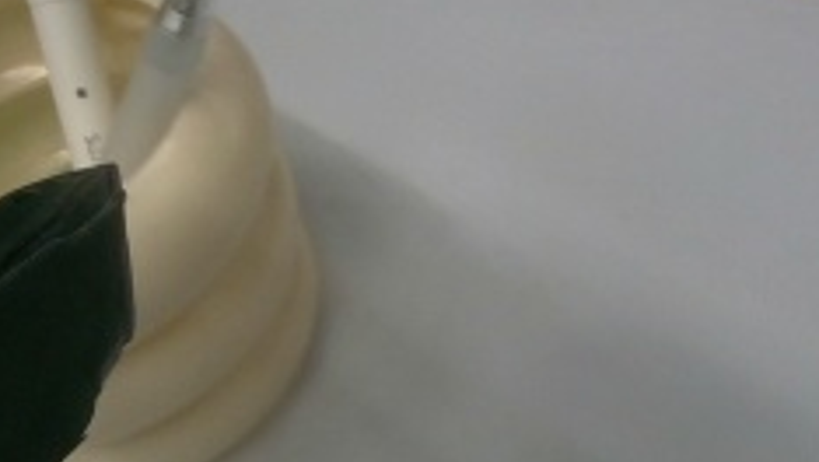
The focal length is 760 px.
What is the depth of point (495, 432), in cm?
20.3
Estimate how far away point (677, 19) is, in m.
0.30
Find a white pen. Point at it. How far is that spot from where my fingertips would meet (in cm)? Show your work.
Where the fingertips would meet: pixel (482, 212), depth: about 11.2 cm
White pen: pixel (173, 47), depth: about 14.2 cm
Ahead = object depth - fingertip depth = 14.2 - 11.2 = 3.0 cm
Right of the fingertips: about -5.5 cm
Down from the fingertips: about -2.9 cm
Distance = sqrt(ahead^2 + right^2 + down^2) = sqrt(3.0^2 + (-5.5)^2 + (-2.9)^2) = 6.9 cm
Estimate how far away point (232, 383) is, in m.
0.18
